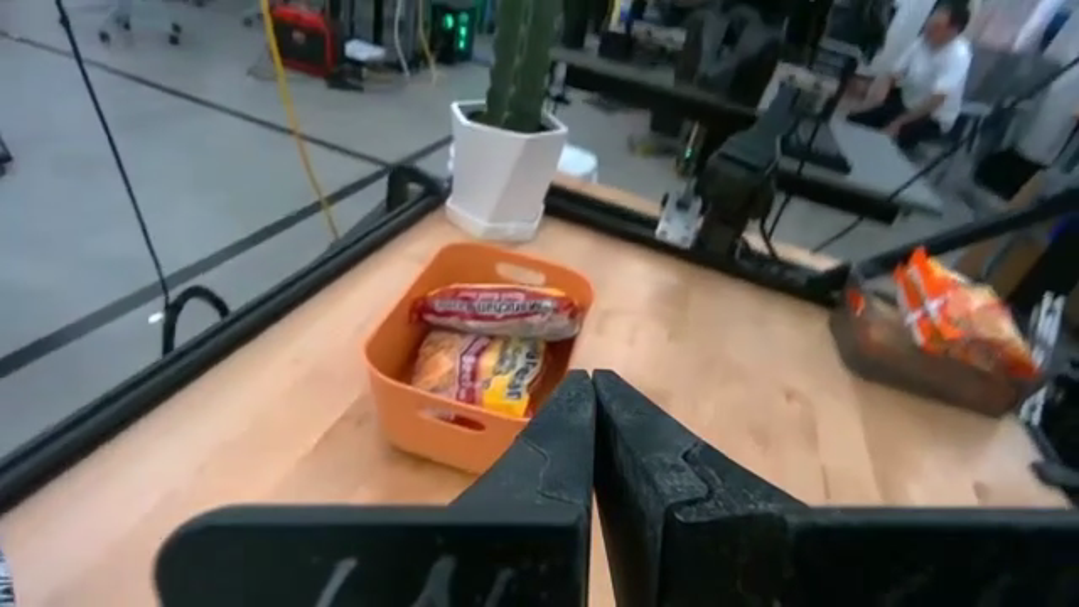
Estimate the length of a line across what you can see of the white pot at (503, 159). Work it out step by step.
True size ≈ 11.9 cm
Edge pixels: (452, 164), (550, 182)
Apparent size = √((550 - 452)² + (182 - 164)²) = 100 px
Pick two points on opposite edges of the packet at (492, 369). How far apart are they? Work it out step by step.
True size ≈ 9.7 cm
Edge pixels: (418, 351), (537, 381)
Apparent size = √((537 - 418)² + (381 - 351)²) = 123 px
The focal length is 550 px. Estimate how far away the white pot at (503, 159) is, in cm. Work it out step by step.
Depth = focal length × true size / apparent size = 550 × 11.9 / 100 = 65.5 cm
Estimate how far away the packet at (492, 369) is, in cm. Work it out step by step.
Depth = focal length × true size / apparent size = 550 × 9.7 / 123 = 43.4 cm
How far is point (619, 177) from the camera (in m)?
3.214
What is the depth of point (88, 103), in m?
2.823
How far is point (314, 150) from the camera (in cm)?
294.2
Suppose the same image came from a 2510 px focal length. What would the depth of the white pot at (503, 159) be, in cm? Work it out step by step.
Depth = focal length × true size / apparent size = 2510 × 11.9 / 100 = 298.7 cm
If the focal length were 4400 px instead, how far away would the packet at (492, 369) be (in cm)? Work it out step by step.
Depth = focal length × true size / apparent size = 4400 × 9.7 / 123 = 347.0 cm
